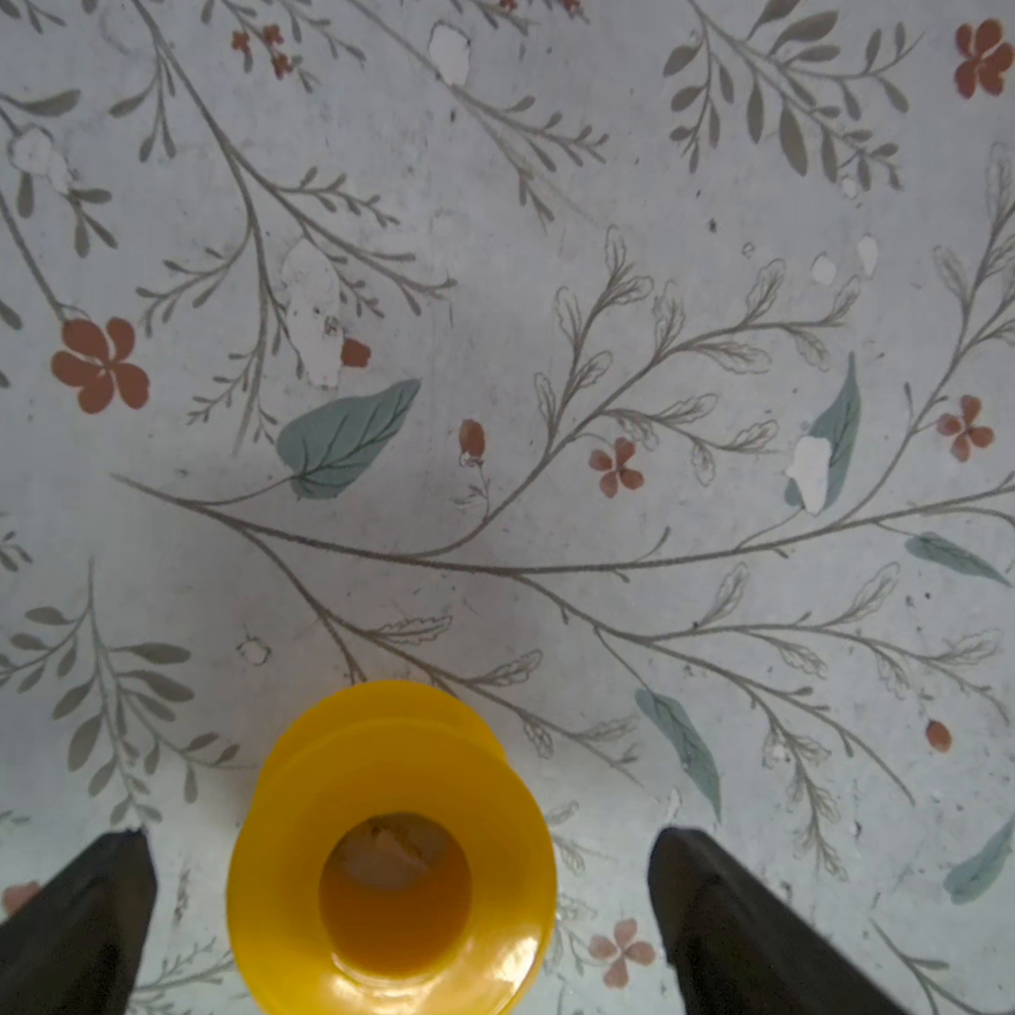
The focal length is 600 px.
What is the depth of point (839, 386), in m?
0.134
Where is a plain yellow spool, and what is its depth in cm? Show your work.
Pixel: (384, 976)
Edges: (229, 871), (554, 871)
Size in the image = 554 − 229 = 325 px
Real size ≈ 5.5 cm
Depth = focal length × real size / size in the image = 600 × 5.5 / 325 = 10.2 cm
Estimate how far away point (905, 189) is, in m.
0.133
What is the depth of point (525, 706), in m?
0.128
